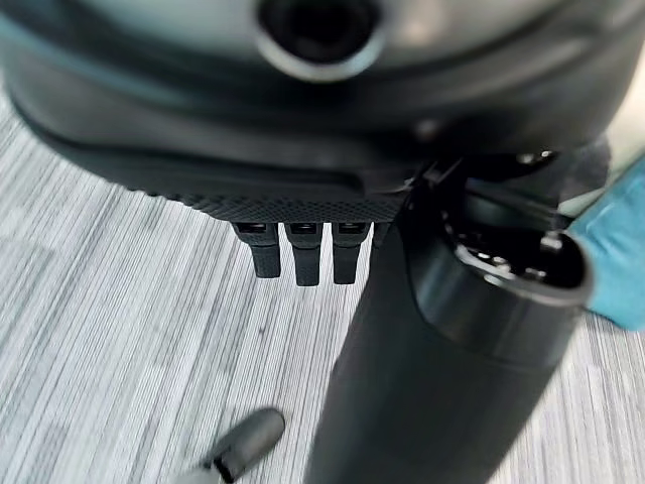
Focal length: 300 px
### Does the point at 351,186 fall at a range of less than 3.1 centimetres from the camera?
nope

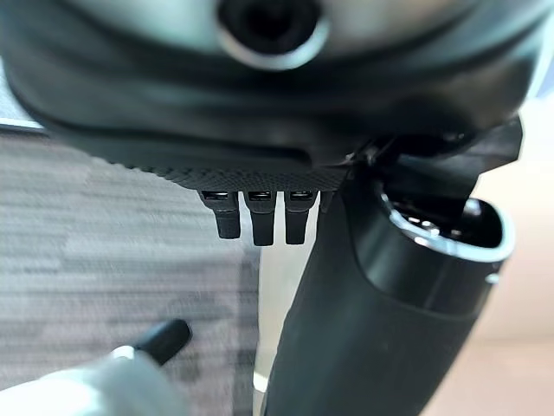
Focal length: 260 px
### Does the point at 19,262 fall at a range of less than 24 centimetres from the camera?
nope

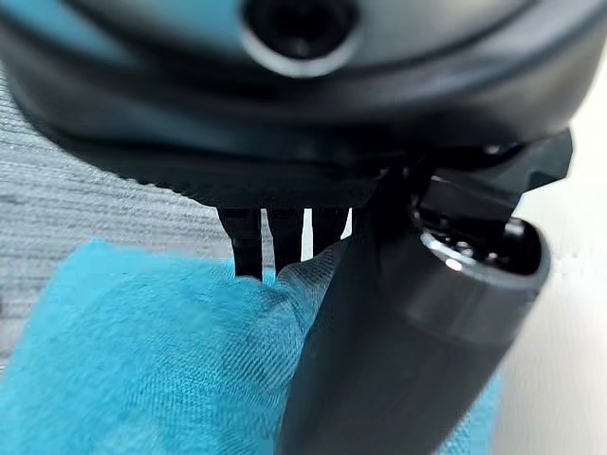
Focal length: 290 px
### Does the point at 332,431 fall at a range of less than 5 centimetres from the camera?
nope

